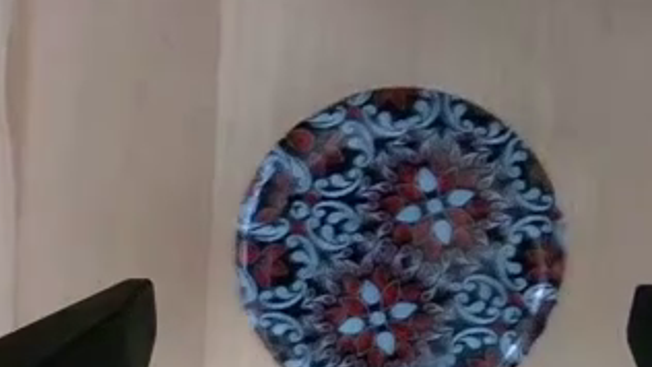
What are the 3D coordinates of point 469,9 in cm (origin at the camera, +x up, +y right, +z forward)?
(4.2, 3.4, 16.1)

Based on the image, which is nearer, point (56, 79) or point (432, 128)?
point (432, 128)

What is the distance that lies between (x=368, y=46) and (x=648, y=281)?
0.089 m

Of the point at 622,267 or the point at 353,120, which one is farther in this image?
the point at 622,267

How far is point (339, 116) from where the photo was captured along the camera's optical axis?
12.1cm

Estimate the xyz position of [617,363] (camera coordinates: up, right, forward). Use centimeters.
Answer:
(-4.4, 7.2, 16.3)

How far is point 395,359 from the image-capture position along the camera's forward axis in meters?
0.122

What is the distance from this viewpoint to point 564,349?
16.3cm

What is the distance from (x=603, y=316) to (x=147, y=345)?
0.368ft

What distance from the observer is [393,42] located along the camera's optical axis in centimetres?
16.1

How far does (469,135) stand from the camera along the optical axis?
12.1cm

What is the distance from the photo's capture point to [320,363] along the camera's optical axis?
0.123m

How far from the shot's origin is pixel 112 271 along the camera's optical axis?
0.535 ft

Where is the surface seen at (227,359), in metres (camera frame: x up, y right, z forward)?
(-0.043, -0.024, 0.164)

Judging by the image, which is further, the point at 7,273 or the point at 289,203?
the point at 7,273

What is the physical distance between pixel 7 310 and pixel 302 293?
86mm

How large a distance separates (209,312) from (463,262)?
70mm

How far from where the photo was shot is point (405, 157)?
12.0 centimetres

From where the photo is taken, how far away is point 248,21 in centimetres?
16.1
